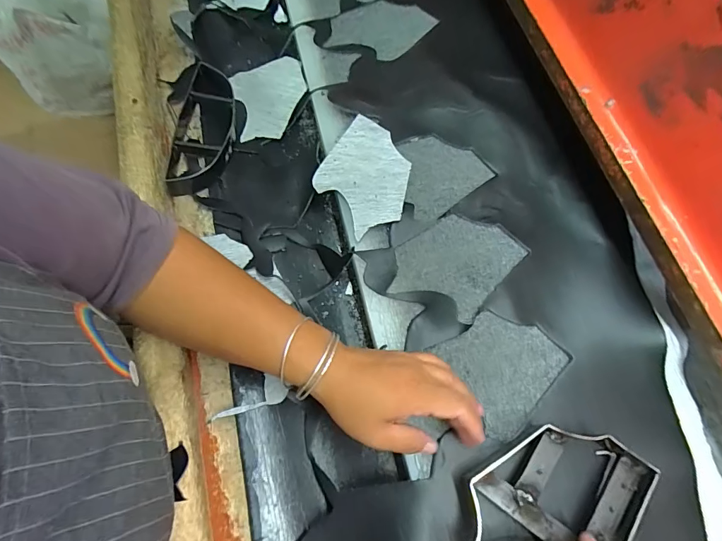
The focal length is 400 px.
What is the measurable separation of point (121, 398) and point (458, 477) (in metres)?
0.280

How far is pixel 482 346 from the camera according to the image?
1.287 feet

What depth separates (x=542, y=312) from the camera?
40.2 cm

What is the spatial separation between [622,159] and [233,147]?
1.381 ft

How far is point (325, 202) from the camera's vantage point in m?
0.483

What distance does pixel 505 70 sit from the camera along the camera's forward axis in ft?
1.656

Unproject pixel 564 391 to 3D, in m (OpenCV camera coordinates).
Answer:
(0.192, 0.114, 0.376)

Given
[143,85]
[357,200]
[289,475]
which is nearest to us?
[289,475]

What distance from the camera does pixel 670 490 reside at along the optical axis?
0.343m

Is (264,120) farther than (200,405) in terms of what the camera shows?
Yes

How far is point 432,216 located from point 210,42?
0.393 metres

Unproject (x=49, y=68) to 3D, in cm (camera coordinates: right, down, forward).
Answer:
(-101.3, -65.9, 129.6)

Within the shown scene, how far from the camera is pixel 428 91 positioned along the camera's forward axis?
494 millimetres

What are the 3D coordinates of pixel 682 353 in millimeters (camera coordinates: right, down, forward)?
(306, 79, 379)

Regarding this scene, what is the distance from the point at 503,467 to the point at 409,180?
0.986 feet

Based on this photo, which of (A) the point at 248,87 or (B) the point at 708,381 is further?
(A) the point at 248,87

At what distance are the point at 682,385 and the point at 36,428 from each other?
0.485m

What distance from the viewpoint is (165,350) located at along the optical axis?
14.74 inches

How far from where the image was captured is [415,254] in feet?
1.400

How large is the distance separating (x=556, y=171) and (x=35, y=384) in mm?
493

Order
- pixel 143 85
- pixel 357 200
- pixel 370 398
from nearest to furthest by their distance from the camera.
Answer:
1. pixel 370 398
2. pixel 357 200
3. pixel 143 85

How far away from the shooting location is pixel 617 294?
0.404 meters

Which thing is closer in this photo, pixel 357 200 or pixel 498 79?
pixel 357 200
